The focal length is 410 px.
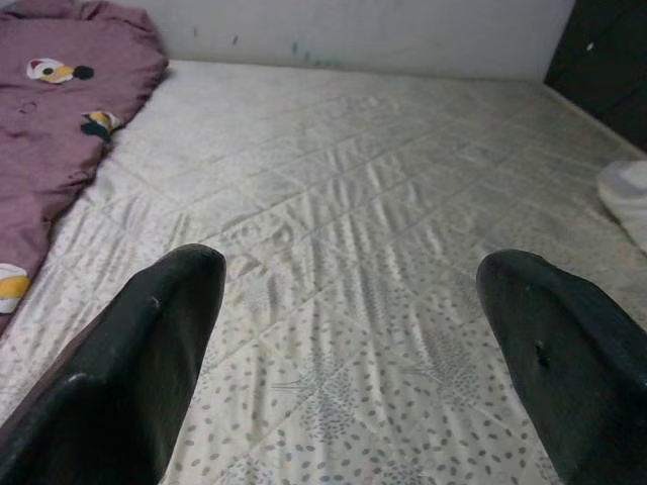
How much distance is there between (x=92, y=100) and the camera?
35.25 inches

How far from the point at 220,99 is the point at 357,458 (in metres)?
0.91

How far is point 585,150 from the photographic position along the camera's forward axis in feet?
3.29

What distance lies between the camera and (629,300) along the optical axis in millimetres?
605

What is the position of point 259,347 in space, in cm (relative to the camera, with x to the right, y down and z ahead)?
(-7.9, 12.1, 47.9)

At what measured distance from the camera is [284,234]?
643 mm

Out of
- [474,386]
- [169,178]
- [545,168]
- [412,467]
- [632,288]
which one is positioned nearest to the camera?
[412,467]

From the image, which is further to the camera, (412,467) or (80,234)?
(80,234)

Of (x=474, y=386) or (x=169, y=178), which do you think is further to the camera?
(x=169, y=178)

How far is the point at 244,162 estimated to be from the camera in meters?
0.81

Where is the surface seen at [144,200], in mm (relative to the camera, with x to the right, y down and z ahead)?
(-306, -71, 687)

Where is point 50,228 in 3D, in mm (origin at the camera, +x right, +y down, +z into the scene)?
(-403, -20, 597)

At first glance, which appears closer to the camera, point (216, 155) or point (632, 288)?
point (632, 288)

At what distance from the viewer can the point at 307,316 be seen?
52.0cm

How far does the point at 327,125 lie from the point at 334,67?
45.3 cm

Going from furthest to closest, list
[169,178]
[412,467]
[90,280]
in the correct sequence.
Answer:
[169,178], [90,280], [412,467]

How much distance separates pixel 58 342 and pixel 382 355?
0.37 metres

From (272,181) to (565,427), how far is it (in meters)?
0.72

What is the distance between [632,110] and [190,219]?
1.10 m

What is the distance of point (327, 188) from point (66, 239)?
0.42m

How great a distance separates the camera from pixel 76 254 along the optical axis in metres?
0.58

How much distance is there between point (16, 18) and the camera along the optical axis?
1.09 m

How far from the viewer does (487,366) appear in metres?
0.48
